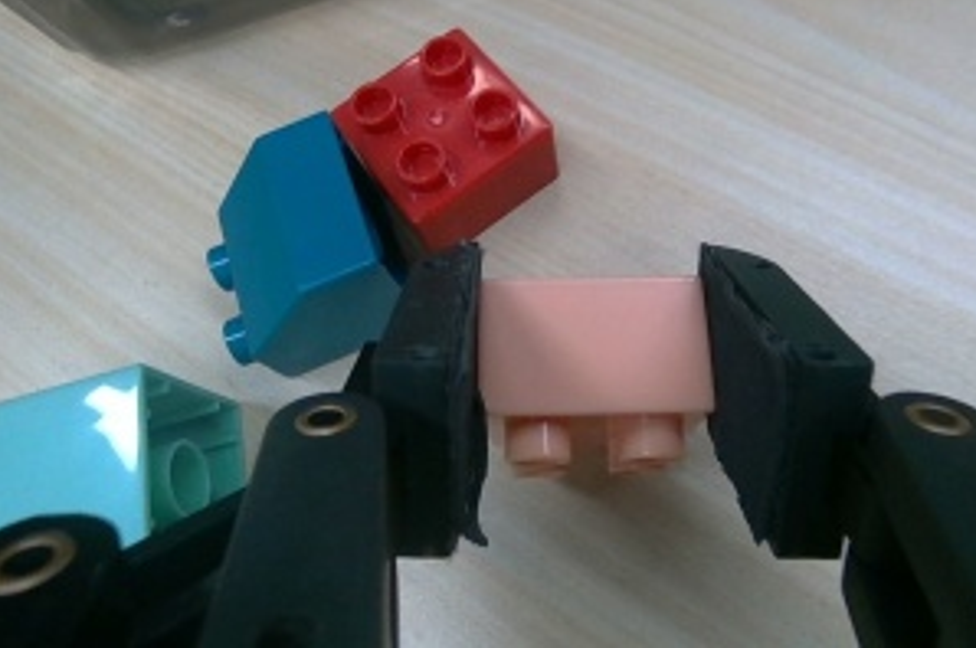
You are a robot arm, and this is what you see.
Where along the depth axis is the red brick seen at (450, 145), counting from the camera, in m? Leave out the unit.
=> 0.131
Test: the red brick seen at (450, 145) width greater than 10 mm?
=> yes
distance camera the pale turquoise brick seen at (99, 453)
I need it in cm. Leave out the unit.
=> 10.3
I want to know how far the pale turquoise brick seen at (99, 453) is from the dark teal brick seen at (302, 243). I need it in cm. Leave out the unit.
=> 4.2
